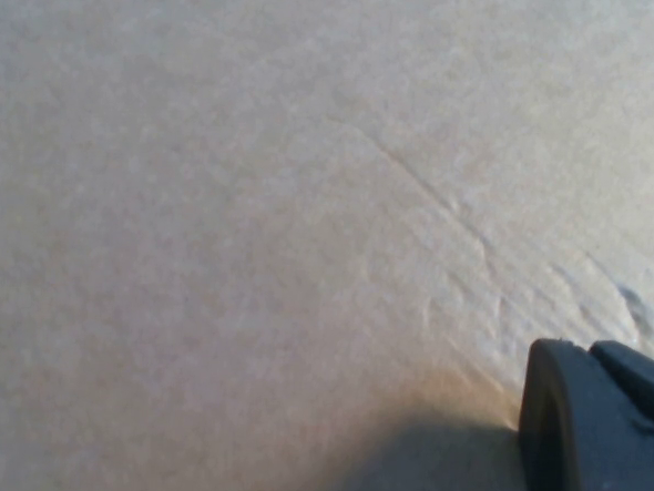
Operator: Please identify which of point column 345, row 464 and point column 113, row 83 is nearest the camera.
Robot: Point column 345, row 464
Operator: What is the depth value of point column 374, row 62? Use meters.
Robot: 0.213 m
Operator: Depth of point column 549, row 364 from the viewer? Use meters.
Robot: 0.107 m
